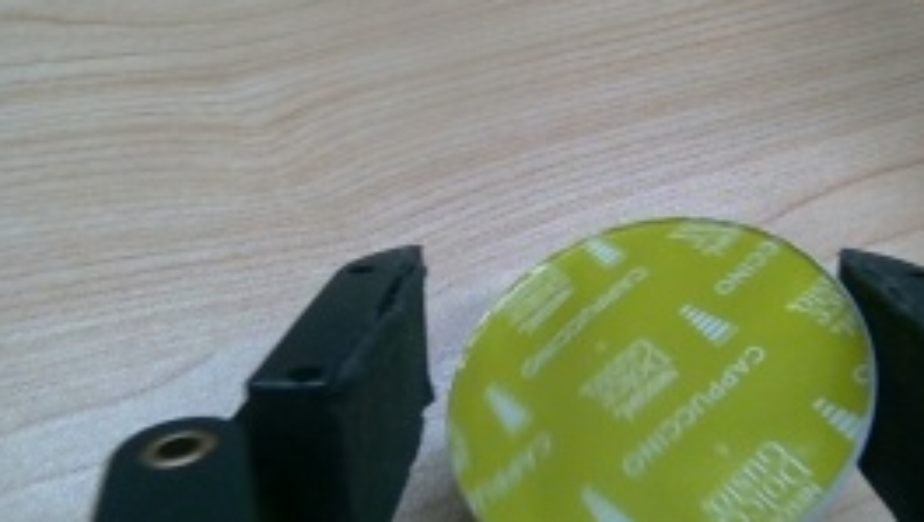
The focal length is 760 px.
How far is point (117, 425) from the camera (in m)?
0.119
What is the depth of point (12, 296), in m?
0.128
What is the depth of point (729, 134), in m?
0.166
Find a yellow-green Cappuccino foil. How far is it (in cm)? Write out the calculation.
Location: (663, 397)
Endpoints: (449, 406), (869, 406)
Apparent size = 869 - 449 = 420 px
Actual size ~ 4.6 cm
Distance from the camera = focal length * actual size / apparent size = 760 * 4.6 / 420 = 8.3 cm
